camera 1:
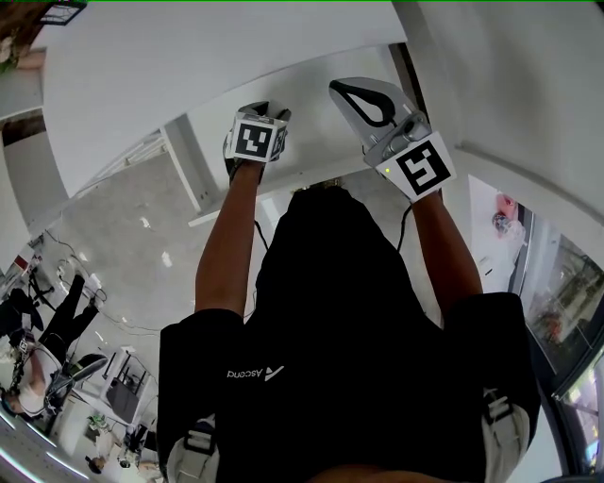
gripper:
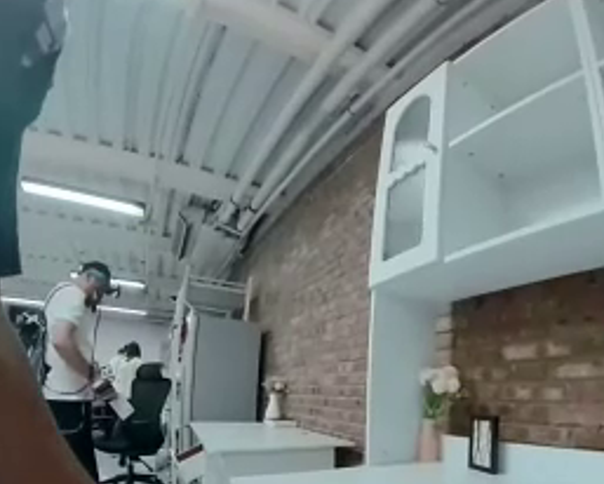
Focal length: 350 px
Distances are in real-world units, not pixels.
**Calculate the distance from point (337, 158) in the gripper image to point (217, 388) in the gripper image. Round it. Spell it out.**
One hundred ninety-nine centimetres.

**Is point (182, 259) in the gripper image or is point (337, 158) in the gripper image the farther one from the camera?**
Point (182, 259) in the gripper image.

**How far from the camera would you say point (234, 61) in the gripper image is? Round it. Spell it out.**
Two hundred seventy-six centimetres.

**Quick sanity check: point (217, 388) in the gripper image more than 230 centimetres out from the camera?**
Yes.

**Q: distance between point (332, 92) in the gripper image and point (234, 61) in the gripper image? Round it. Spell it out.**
Ninety-six centimetres.

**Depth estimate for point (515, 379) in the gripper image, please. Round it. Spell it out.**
Eighty-one centimetres.

